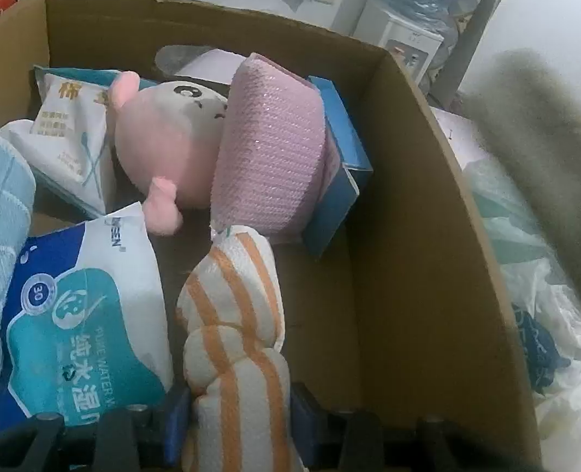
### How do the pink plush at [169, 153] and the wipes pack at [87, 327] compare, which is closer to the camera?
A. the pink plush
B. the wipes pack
B. the wipes pack

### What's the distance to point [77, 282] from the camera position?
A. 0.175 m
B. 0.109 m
A. 0.175 m

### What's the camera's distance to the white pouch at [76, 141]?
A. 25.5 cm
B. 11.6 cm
A. 25.5 cm

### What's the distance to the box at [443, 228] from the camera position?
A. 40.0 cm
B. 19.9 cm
B. 19.9 cm

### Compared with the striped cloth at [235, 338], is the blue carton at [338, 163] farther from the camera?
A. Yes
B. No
A. Yes

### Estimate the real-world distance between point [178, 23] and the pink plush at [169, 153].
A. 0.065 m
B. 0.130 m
B. 0.130 m

